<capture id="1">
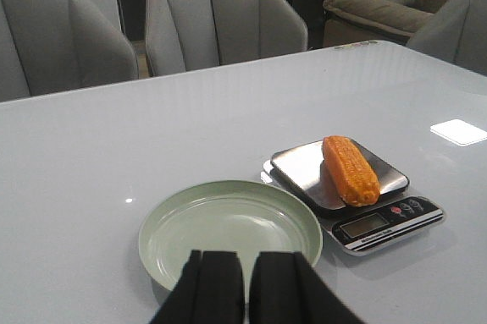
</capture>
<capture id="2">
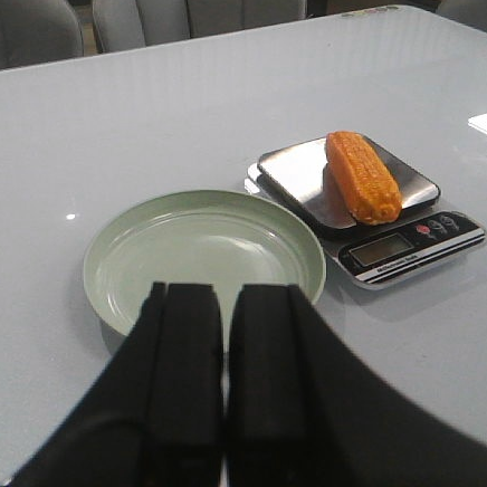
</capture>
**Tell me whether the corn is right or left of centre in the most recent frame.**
Right.

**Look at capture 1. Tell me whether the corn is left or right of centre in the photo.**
Right.

